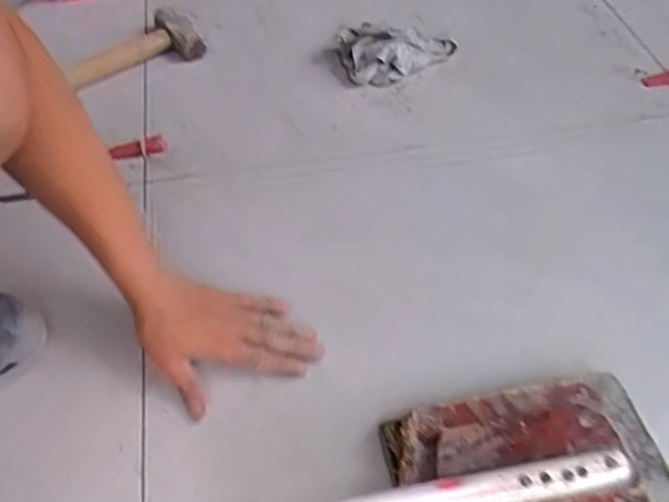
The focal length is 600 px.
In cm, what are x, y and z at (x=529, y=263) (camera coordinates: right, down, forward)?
(43.8, 2.9, 134.3)

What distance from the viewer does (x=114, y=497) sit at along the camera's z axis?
50.9 cm

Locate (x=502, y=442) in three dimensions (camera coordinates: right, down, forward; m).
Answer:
(0.136, 0.155, 0.484)

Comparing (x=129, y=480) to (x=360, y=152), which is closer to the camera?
(x=129, y=480)

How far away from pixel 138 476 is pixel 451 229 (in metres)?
0.417

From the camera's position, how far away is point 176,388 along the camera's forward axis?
0.554 meters

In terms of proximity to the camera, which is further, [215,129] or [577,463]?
[215,129]

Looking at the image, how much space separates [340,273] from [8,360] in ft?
1.109

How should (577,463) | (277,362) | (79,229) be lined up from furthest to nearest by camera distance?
1. (277,362)
2. (79,229)
3. (577,463)

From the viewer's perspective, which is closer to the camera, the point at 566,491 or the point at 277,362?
the point at 566,491

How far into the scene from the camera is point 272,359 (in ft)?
1.853

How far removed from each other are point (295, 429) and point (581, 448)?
9.59 inches

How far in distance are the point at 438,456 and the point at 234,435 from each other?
181mm

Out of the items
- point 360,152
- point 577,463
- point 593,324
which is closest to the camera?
point 577,463

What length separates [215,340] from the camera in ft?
1.805

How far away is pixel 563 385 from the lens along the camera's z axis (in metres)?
0.528

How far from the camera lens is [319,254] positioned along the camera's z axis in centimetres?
68.1

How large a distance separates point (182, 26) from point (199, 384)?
1.775 feet

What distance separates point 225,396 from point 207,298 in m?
0.093

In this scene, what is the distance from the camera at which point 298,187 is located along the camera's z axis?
2.389ft

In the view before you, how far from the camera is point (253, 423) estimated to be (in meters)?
0.541

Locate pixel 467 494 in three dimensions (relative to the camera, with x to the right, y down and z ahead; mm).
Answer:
(95, 174, 427)

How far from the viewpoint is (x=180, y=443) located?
53.2 centimetres
